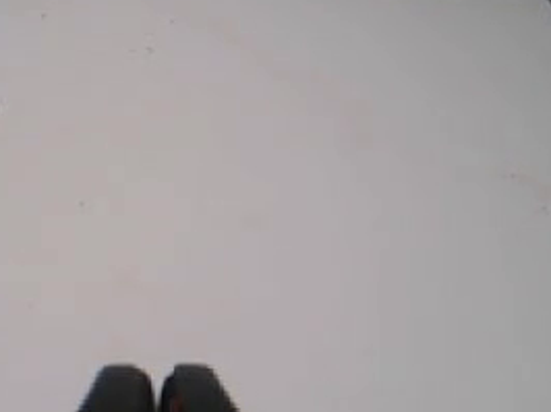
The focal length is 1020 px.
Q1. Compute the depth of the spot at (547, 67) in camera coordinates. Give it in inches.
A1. 25.8in

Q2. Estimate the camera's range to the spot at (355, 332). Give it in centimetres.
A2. 41.5cm

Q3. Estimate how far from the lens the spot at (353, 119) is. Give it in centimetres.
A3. 56.8cm

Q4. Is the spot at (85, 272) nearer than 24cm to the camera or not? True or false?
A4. False

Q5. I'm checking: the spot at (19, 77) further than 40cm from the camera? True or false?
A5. True

